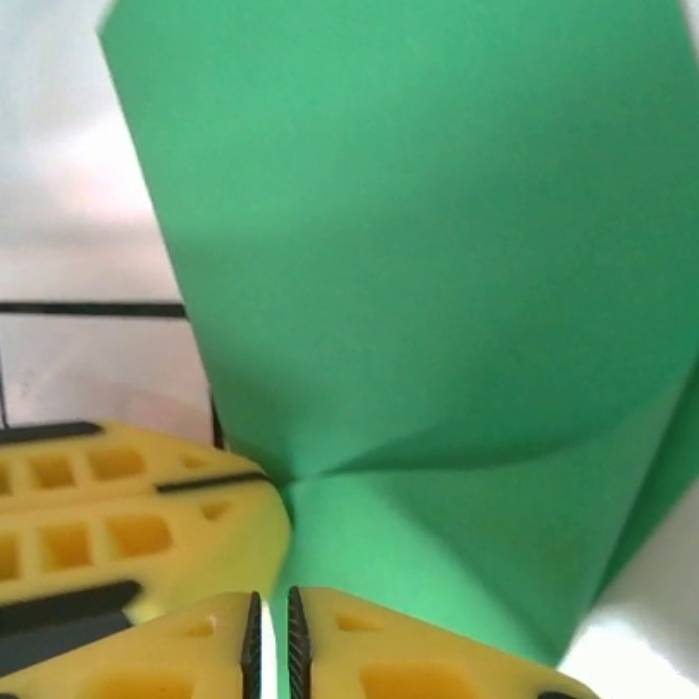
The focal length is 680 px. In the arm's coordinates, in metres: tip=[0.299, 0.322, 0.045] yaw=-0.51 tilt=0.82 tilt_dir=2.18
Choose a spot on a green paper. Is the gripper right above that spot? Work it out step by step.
Green paper: at (431, 173)
Spot straight below the gripper: (405, 554)
Error right in the image ≈ 0.005 m
Error up in the image ≈ 0.062 m
Image right, in the arm's axes = (cos(yaw), sin(yaw)) = (cos(-0.51), sin(-0.51)) = (0.873, -0.488)
Image up, in the arm's axes = (-sin(yaw), cos(yaw)) = (0.488, 0.873)
Move = error right × image right + error up × image up = 0.005 × (0.873, -0.488) + 0.062 × (0.488, 0.873) = (0.035, 0.052) m
Goal = tip + move = (0.299, 0.322) + (0.035, 0.052) = (0.334, 0.374) m
Distance to move = √(0.035² + 0.052²) = 0.063 m
Lined up (within 0.02 m)? 0.063 ≥ 0.02, so no
